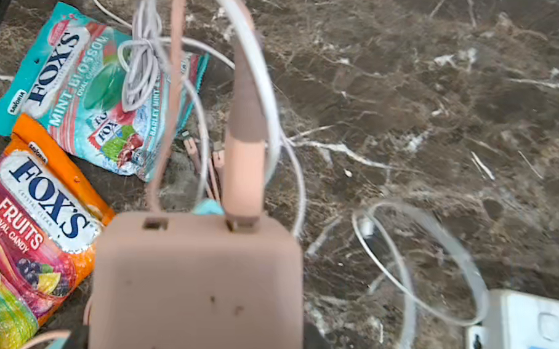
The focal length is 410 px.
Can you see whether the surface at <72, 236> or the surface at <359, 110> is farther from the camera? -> the surface at <359, 110>
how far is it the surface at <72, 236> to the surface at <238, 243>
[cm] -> about 26.8 cm
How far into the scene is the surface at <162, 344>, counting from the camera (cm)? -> about 7.6 cm
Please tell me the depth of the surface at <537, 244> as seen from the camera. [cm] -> about 40.4 cm
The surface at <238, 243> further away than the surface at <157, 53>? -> nope
